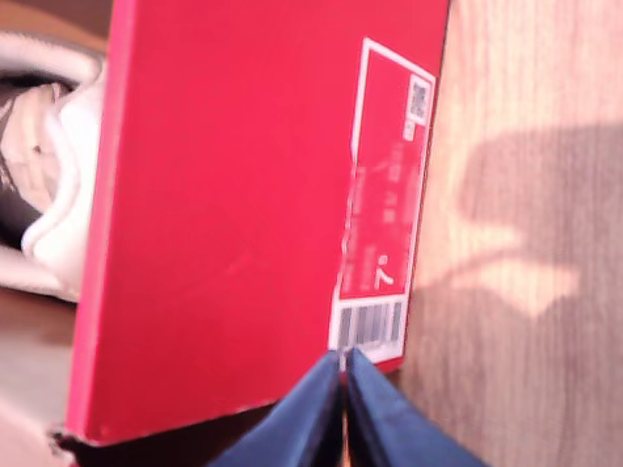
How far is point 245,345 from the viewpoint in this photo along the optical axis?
0.12 meters

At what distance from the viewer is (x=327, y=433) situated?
0.10 m

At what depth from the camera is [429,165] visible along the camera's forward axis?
18.9cm

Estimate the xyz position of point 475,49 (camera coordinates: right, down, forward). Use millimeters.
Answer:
(50, -56, 181)

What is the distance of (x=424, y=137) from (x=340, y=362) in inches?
3.39

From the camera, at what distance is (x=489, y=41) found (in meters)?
0.18

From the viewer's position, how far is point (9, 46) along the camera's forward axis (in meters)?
0.17

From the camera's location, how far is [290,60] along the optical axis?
0.399 ft

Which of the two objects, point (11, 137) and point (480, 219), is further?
point (11, 137)

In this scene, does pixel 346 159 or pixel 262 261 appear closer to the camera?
pixel 262 261

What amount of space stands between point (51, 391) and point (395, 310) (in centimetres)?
9.8

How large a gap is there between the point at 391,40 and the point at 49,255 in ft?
0.33

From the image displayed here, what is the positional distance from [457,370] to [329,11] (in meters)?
0.11

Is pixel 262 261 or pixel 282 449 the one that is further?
pixel 262 261

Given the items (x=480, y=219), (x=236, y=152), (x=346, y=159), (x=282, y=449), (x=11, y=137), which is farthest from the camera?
(x=11, y=137)

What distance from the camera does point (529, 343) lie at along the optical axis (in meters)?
0.17

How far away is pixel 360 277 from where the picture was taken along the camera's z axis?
6.21 inches

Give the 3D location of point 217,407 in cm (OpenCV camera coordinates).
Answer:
(-1.9, 3.4, 11.7)

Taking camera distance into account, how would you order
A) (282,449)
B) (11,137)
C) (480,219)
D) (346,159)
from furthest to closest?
(11,137) → (480,219) → (346,159) → (282,449)

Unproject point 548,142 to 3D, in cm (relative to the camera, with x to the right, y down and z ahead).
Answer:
(6.7, -2.6, 16.6)

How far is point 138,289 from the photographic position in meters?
0.10

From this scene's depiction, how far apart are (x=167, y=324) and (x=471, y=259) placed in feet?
0.35

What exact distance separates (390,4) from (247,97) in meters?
0.06
